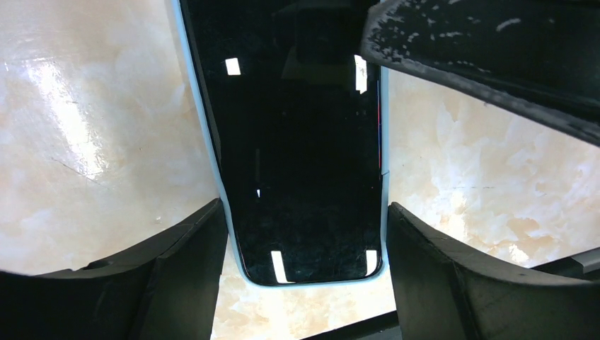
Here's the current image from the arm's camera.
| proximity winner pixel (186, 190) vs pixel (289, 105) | Pixel (289, 105). |
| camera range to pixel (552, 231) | 0.22 metres. |
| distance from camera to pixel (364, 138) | 0.13 metres. |
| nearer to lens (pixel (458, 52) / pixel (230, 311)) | Pixel (458, 52). |
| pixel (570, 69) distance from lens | 0.06 metres. |
